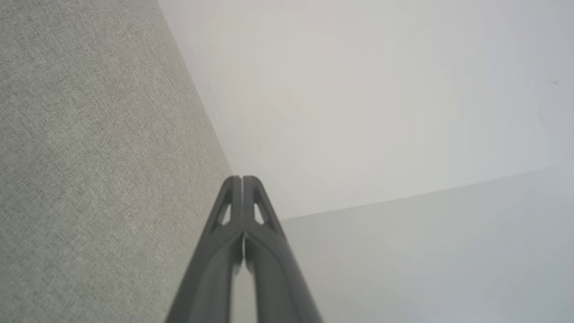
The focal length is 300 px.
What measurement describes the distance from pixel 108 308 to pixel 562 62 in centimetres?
75.1

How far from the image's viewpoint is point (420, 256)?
0.807 m

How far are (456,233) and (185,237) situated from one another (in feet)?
2.346

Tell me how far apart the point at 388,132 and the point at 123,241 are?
568 millimetres

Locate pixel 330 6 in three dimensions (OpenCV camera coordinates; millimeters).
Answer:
(75, -265, 515)

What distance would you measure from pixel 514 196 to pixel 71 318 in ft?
2.802

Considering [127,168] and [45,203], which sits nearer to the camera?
[45,203]

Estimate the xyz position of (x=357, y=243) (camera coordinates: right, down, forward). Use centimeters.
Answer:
(17.6, 20.9, 83.4)

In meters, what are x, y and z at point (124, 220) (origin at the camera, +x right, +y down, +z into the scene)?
(-0.115, 0.043, 0.207)

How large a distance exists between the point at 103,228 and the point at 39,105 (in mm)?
86

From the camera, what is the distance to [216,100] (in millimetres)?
621

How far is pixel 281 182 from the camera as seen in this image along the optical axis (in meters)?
0.746

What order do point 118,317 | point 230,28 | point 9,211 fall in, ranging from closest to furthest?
point 9,211 → point 118,317 → point 230,28

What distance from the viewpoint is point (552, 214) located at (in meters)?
0.759

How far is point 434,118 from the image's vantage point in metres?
0.631

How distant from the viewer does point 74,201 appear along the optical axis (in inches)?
6.65

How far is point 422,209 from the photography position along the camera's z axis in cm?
77.7

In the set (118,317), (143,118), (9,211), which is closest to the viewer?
(9,211)

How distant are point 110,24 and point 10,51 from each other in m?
0.112

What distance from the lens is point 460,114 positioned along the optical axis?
0.626m

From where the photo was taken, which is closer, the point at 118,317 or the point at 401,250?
the point at 118,317

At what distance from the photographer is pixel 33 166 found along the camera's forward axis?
0.148 meters

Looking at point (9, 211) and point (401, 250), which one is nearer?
point (9, 211)
